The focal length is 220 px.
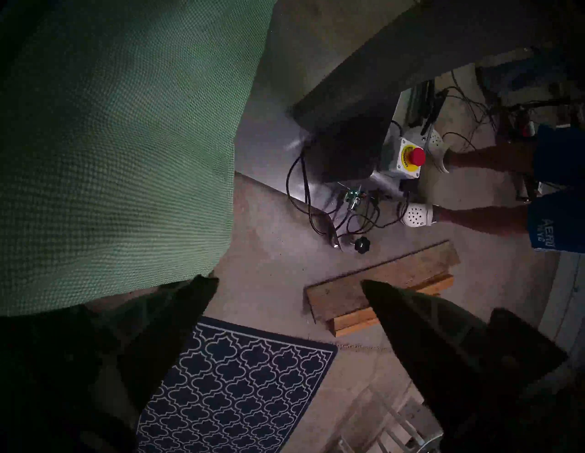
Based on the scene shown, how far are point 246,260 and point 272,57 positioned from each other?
686 millimetres

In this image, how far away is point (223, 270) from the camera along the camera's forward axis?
77.0cm

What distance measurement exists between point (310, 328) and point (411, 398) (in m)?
1.022

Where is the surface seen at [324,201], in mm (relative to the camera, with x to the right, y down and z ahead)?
(117, -83, 768)

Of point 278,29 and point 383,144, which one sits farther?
point 278,29

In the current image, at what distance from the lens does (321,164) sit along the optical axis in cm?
74.6

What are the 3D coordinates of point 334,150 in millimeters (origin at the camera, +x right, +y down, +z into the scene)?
(144, -247, 723)

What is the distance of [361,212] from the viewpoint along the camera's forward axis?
2.780 feet

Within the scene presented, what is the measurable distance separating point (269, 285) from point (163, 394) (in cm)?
59.3

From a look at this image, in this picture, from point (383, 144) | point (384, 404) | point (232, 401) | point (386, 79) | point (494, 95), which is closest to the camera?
point (386, 79)

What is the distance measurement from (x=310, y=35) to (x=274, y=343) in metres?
1.149

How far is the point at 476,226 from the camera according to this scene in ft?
2.618

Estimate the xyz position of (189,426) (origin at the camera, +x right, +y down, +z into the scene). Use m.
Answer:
(-0.429, 0.848, 0.767)

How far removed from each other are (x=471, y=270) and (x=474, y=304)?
300 mm

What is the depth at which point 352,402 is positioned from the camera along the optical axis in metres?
1.090

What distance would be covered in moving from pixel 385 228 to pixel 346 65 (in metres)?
0.741

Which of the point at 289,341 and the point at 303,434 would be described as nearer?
the point at 289,341

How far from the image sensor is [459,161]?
38.75 inches

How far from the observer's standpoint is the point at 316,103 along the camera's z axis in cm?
58.2

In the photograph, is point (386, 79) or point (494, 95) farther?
point (494, 95)

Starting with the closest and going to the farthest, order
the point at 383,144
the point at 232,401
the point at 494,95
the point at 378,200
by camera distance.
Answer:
1. the point at 383,144
2. the point at 378,200
3. the point at 232,401
4. the point at 494,95

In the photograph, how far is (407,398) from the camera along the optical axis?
4.156ft

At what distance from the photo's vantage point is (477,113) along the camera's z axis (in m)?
1.211
